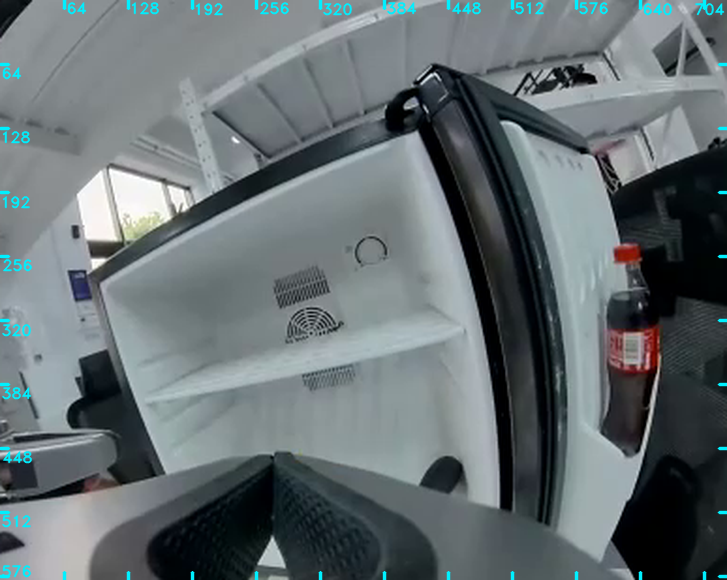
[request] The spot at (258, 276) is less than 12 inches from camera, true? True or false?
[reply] false
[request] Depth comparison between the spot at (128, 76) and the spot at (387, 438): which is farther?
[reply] spot at (128, 76)
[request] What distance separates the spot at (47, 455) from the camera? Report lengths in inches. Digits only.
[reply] 3.4
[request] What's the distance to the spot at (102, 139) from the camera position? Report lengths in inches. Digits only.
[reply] 53.4
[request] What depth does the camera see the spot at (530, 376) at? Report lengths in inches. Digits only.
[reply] 7.2
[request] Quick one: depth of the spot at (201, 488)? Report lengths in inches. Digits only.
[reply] 2.4
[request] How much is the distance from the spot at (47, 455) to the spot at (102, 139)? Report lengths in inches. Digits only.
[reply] 94.0
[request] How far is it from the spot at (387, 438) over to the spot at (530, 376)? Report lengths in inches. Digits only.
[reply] 12.6
